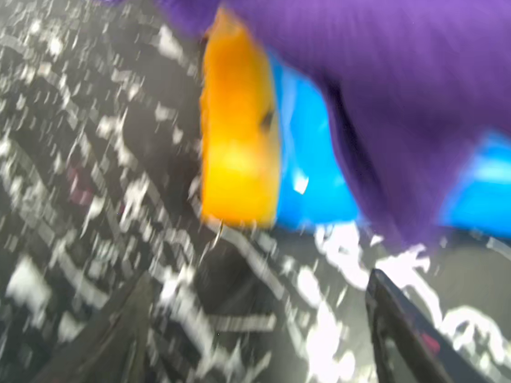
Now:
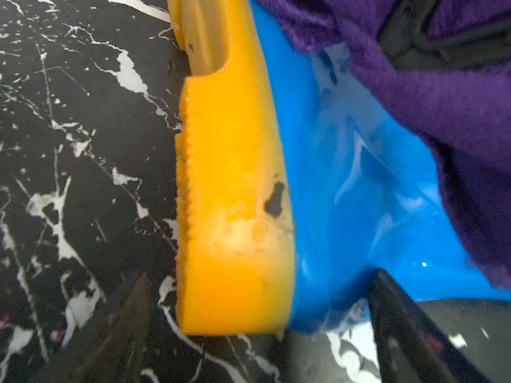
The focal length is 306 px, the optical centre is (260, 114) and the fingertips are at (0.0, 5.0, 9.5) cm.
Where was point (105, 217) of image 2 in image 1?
[152, 136]
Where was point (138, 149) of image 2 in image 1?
[175, 94]
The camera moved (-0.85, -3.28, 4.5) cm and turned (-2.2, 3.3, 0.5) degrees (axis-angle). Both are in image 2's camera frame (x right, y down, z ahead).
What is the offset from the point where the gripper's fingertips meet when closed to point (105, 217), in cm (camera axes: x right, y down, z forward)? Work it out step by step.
Match in image 1: (152, 136)
Lens distortion: small
Without the rotation = (152, 136) rotated by (2.2, -3.3, -0.5) degrees = (132, 126)
Parallax in y = 126 - 217 = -91 px
Pixels from centre = 126 - 114 = 12 px
Depth = (focal length · move down - pixels from centre · move ahead) / parallax = (306 · (-3.28) - 12 · 4.5) / (-91) = (-1003.68 - 54) / (-91) = -1057.68 / (-91) = 11.6 cm
Right of the camera ≈ -5.9 cm
Down from the camera ≈ 3.6 cm
Offset = (right, down, depth) - fingertips = (-5.9, 3.6, 11.6) - (0.0, 5.0, 9.5) = (-5.9, -1.4, 2.1) cm
Would closing now pinch that exact spot? no
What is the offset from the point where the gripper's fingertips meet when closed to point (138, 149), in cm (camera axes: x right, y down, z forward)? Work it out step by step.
Match in image 1: (175, 94)
Lens distortion: small
Without the rotation = (175, 94) rotated by (2.2, -3.3, -0.5) degrees = (155, 83)
Parallax in y = 83 - 149 = -66 px
Pixels from centre = 83 - 114 = -31 px
Depth = (focal length · move down - pixels from centre · move ahead) / parallax = (306 · (-3.28) - (-31) · 4.5) / (-66) = (-1003.68 - (-139.5)) / (-66) = -864.18 / (-66) = 13.1 cm
Right of the camera = (x - centre x) · depth / focal length = (138 - 260) · 13.1 / 306 = -5.2 cm
Down from the camera = (y - centre y) · depth / focal length = (149 - 114) · 13.1 / 306 = 1.5 cm
Offset = (right, down, depth) - fingertips = (-5.2, 1.5, 13.1) - (0.0, 5.0, 9.5) = (-5.2, -3.5, 3.6) cm
Would closing now pinch that exact spot? no
